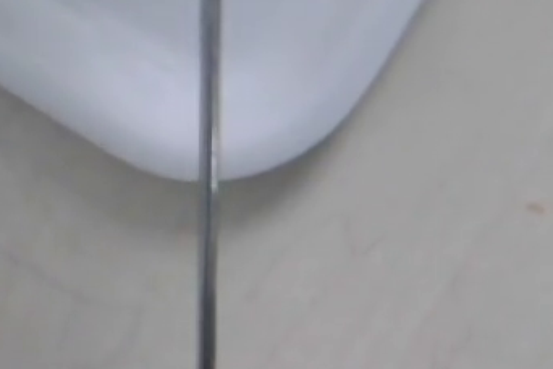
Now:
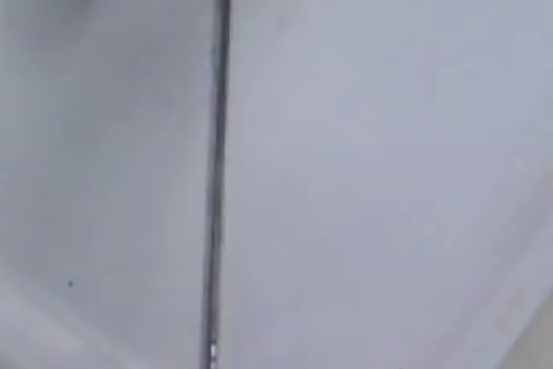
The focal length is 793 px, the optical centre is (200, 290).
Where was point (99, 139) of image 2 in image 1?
out of view
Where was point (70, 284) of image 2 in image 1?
out of view
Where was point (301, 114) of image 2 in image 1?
out of view
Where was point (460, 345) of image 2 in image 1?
out of view
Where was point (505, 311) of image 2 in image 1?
out of view
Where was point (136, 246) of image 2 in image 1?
out of view
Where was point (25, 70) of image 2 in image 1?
out of view
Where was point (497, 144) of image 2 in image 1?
out of view
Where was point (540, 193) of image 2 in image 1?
out of view
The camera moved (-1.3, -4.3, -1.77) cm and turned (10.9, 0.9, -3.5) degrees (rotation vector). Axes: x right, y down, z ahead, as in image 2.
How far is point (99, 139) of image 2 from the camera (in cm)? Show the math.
In image 1: out of view, so can't triangulate
Estimated depth ≈ 17.1 cm
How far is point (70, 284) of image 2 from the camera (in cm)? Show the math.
In image 1: out of view, so can't triangulate
Estimated depth ≈ 17.3 cm
